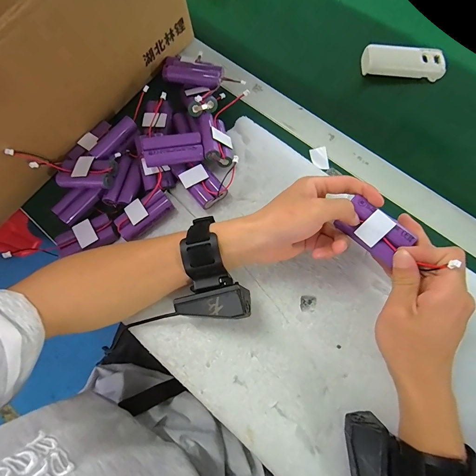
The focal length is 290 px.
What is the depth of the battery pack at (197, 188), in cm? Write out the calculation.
Edges: (173, 166), (210, 207)
Physical size ≈ 6.5 cm
Size in the image = sqrt((210 - 173)^2 + (207 - 166)^2) = 55 px
Distance = focal length * physical size / size in the image = 290 * 6.5 / 55 = 34.3 cm
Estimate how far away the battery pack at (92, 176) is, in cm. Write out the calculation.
Edges: (55, 174), (116, 174)
Physical size ≈ 7.1 cm
Size in the image = 116 - 55 = 61 px
Distance = focal length * physical size / size in the image = 290 * 7.1 / 61 = 33.8 cm
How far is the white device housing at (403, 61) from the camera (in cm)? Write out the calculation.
Edges: (360, 60), (446, 67)
Physical size ≈ 11.7 cm
Size in the image = sqrt((446 - 360)^2 + (67 - 60)^2) = 86 px
Distance = focal length * physical size / size in the image = 290 * 11.7 / 86 = 39.5 cm
